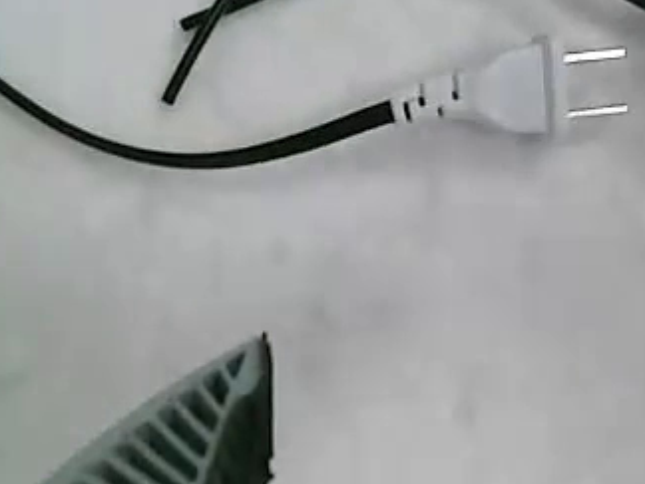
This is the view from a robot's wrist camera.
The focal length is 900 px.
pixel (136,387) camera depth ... 188 millimeters
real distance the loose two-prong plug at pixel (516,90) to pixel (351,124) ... 34 millimeters
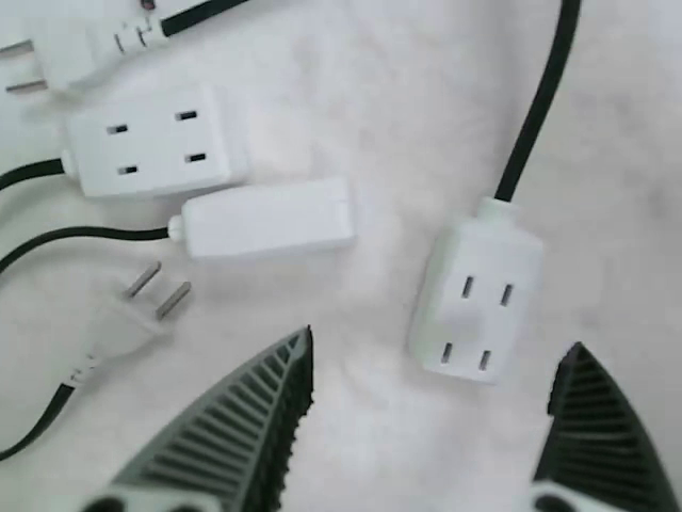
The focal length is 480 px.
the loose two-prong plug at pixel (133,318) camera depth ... 149 millimeters
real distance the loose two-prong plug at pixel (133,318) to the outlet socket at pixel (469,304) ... 103 millimeters
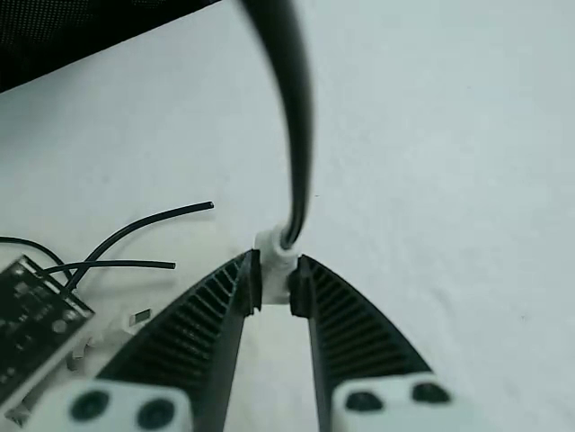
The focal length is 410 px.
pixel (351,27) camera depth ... 327 millimeters
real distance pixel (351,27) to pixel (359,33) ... 10 millimeters
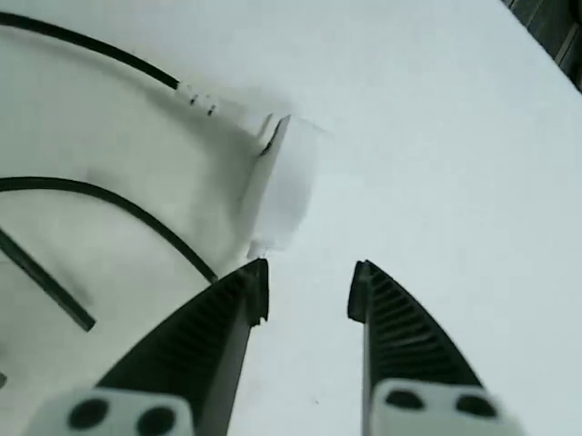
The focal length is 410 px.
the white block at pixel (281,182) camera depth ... 162 millimeters
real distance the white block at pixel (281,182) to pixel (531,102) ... 165 millimeters
